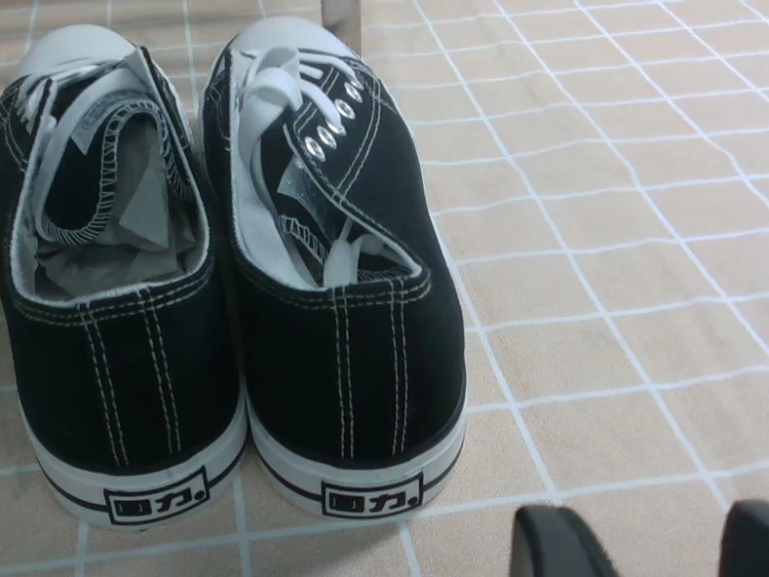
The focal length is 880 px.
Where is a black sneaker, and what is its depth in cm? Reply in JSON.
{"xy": [93, 215], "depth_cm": 28.8}
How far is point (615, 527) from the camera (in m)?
0.262
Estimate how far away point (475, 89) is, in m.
0.466
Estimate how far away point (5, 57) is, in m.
0.519
